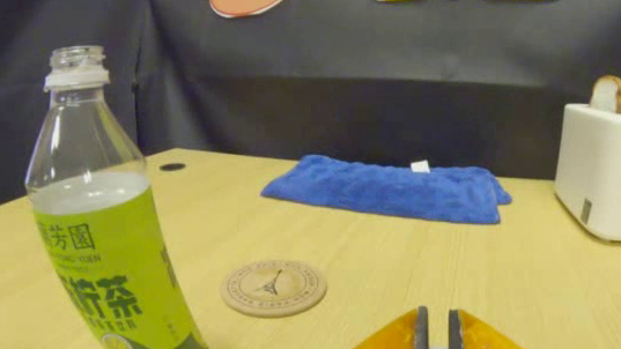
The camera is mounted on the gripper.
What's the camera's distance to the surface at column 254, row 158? about 0.877 m
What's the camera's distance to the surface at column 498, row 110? about 0.605 m
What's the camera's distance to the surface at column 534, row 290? about 0.265 m
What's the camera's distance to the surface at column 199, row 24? about 0.972 m
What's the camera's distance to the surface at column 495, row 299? about 0.260 m
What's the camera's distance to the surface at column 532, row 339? about 0.203 m
